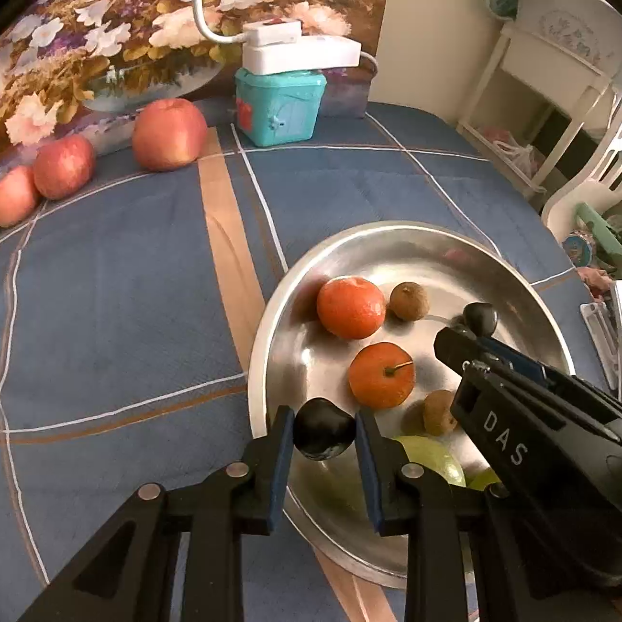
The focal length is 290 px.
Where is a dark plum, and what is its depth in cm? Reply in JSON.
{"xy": [324, 429], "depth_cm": 10.7}
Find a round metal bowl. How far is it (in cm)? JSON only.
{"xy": [268, 335], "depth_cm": 13.6}
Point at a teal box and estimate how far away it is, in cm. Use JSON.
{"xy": [278, 106], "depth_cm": 21.2}
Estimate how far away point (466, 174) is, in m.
0.301
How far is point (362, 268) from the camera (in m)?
0.184
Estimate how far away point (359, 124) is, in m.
0.307
